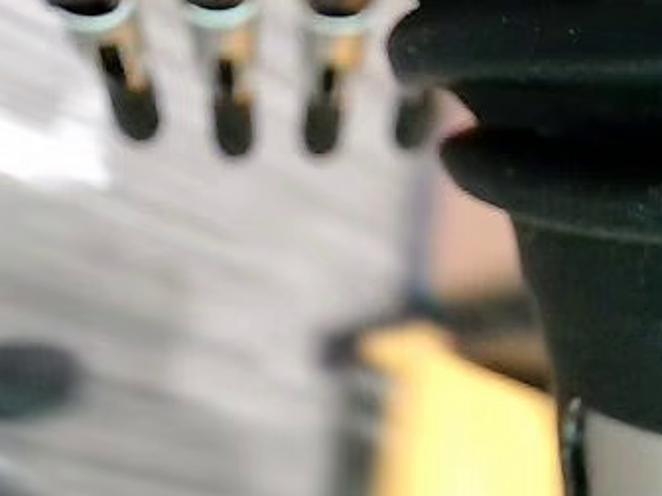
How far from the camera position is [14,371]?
47.4 centimetres

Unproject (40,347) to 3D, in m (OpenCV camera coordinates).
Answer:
(-0.253, 0.087, 0.490)

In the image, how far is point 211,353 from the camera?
57.9cm

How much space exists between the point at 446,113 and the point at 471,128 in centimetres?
6.1

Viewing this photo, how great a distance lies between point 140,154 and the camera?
577 millimetres

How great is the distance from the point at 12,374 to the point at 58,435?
2.60 inches

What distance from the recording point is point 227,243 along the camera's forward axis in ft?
2.004

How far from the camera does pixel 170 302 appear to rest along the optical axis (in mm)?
565

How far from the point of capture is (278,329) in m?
0.624

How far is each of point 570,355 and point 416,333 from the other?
44.8 centimetres

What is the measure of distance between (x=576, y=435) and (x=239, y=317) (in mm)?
550

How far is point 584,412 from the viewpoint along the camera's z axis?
65mm

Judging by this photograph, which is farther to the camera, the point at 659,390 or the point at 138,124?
the point at 138,124

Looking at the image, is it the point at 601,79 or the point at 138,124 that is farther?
the point at 138,124

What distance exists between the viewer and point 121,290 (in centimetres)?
54.1

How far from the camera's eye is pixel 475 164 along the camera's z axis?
0.066 m

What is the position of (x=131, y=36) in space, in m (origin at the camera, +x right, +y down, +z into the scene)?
(-0.042, -0.044, 0.122)

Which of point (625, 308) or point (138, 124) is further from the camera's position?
point (138, 124)

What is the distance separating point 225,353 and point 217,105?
479mm

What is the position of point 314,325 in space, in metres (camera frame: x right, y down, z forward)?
(-0.018, 0.085, 0.644)
